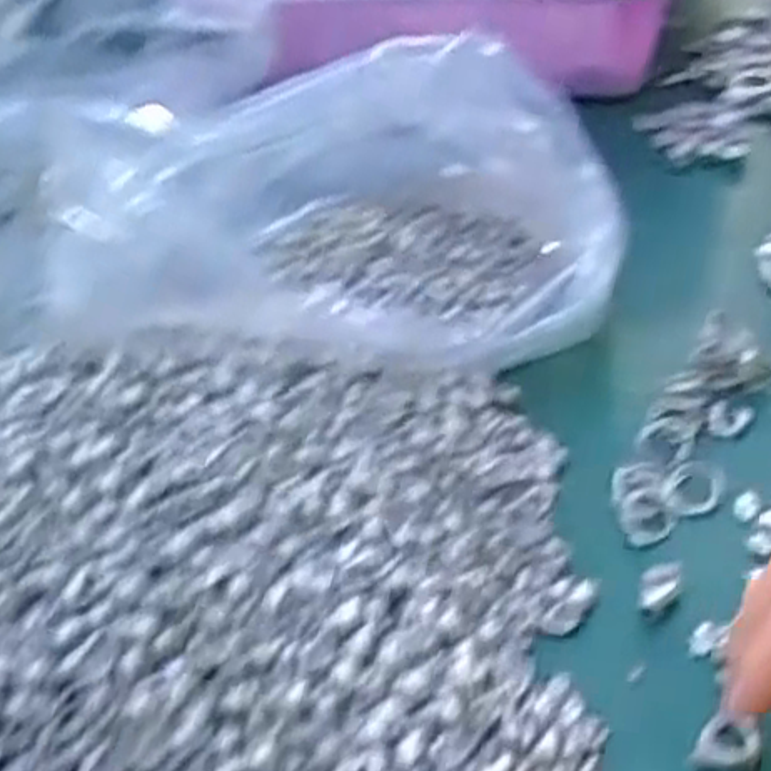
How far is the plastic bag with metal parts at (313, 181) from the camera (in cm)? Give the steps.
Edges: (40, 177), (625, 215)
Real span ≈ 25.8 cm
Span in pixels = √((625 - 40)² + (215 - 177)²) = 586 px
Focal length ≈ 1190 px
Distance from the camera = focal length × real span / span in pixels = 1190 × 25.8 / 586 = 52.4 cm
